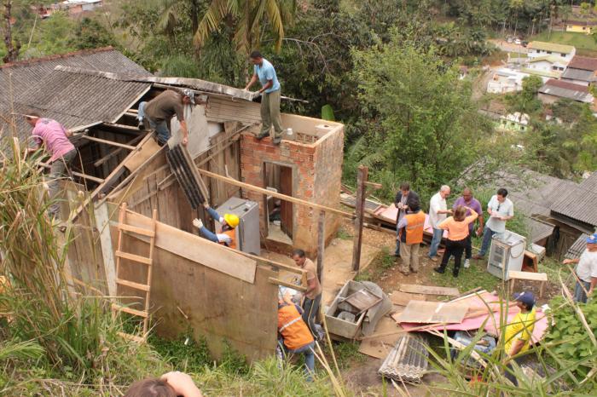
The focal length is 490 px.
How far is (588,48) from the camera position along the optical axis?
218ft

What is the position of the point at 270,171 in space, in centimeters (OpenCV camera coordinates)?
(-62, -60, 1097)

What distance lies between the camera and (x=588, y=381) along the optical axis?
3070mm

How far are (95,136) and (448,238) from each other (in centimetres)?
715

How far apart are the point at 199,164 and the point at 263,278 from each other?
3340mm

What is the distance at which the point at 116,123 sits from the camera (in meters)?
8.78

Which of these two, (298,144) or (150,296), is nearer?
(150,296)

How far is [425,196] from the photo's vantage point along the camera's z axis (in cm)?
1317

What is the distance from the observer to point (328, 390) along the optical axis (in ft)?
15.2

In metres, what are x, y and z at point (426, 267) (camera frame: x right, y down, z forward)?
(2.69, 1.44, 10.28)

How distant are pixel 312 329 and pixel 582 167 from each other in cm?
2547

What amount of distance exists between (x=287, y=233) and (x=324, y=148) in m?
2.14

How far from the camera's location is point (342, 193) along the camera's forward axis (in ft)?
45.3

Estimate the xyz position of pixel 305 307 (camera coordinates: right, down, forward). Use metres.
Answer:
(0.11, 1.67, 7.50)

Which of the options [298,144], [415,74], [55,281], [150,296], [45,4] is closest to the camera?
[55,281]

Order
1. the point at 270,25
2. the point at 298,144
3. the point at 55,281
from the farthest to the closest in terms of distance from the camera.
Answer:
1. the point at 270,25
2. the point at 298,144
3. the point at 55,281

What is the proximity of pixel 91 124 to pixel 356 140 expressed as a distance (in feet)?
36.5

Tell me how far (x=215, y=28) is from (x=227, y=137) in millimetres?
6437

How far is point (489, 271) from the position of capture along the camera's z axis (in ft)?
33.0

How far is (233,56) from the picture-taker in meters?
17.2

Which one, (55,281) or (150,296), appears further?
(150,296)

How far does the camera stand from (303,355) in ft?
24.3
